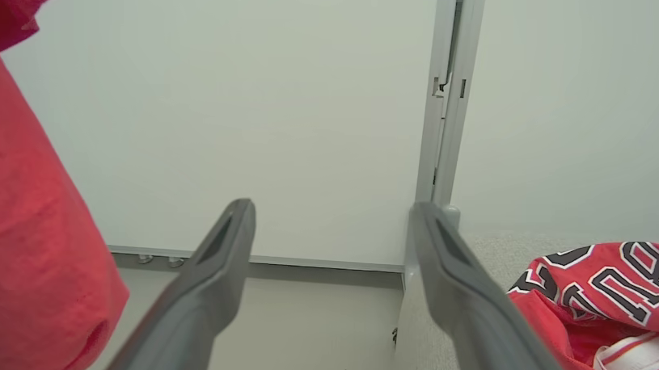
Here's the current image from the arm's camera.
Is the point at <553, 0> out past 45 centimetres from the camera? yes
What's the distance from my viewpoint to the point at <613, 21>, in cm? 68.1 centimetres
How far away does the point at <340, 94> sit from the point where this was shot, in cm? 76.9 centimetres
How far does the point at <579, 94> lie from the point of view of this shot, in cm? 73.2 centimetres
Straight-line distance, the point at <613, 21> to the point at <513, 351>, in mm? 827 millimetres
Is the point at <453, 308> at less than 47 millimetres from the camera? no
